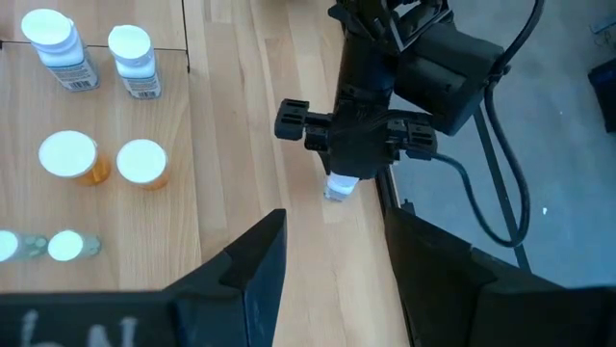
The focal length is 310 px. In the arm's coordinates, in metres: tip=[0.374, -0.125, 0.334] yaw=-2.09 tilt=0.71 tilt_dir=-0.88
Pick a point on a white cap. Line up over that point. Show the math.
White cap: pixel (67, 150)
Spot straight below the gripper: (244, 256)
Offset right in the image ≈ -0.178 m
Offset up in the image ≈ 0.090 m
Image right, in the arm's axes = (cos(yaw), sin(yaw)) = (cos(-2.09), sin(-2.09)) = (-0.496, -0.868)
Image up, in the arm's axes = (-sin(yaw), cos(yaw)) = (0.868, -0.496)
Move = offset right × image right + offset up × image up = -0.178 × (-0.496, -0.868) + 0.090 × (0.868, -0.496) = (0.166, 0.110) m
New position = tip + move = (0.374, -0.125) + (0.166, 0.110) = (0.540, -0.015) m
Length of the move = √(0.166² + 0.110²) = 0.199 m
Lined up to begin with (within 0.02 m)? 0.199 ≥ 0.02, so no
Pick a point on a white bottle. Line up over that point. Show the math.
White bottle: pixel (50, 30)
Spot straight below the gripper: (244, 256)
Offset right in the image ≈ -0.206 m
Offset up in the image ≈ 0.200 m
Image right, in the arm's axes = (cos(yaw), sin(yaw)) = (cos(-2.09), sin(-2.09)) = (-0.496, -0.868)
Image up, in the arm's axes = (-sin(yaw), cos(yaw)) = (0.868, -0.496)
Move = offset right × image right + offset up × image up = -0.206 × (-0.496, -0.868) + 0.200 × (0.868, -0.496) = (0.276, 0.080) m
New position = tip + move = (0.374, -0.125) + (0.276, 0.080) = (0.650, -0.045) m
Length of the move = √(0.276² + 0.080²) = 0.287 m
Lined up to begin with (within 0.02 m)? 0.287 ≥ 0.02, so no
